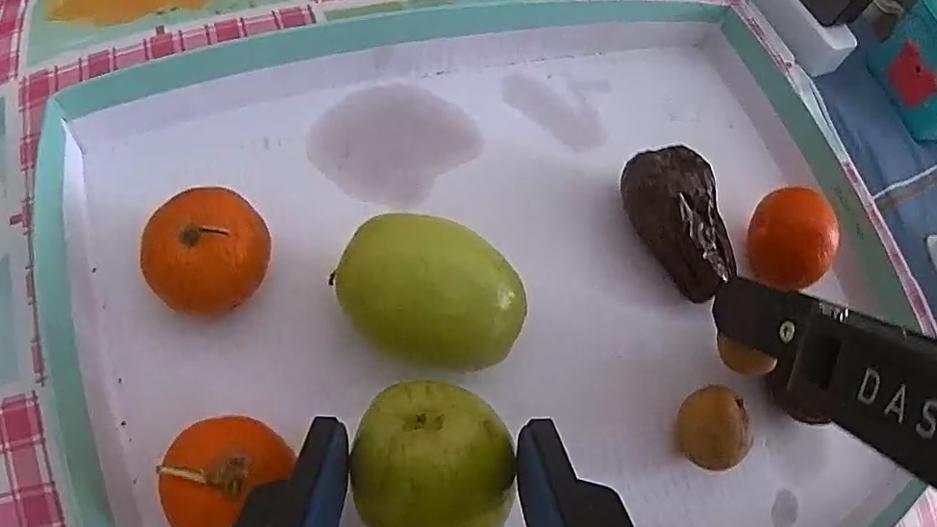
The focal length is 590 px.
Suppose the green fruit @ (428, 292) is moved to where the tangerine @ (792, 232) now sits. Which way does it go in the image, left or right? Right.
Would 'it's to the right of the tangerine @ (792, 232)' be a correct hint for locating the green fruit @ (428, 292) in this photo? No.
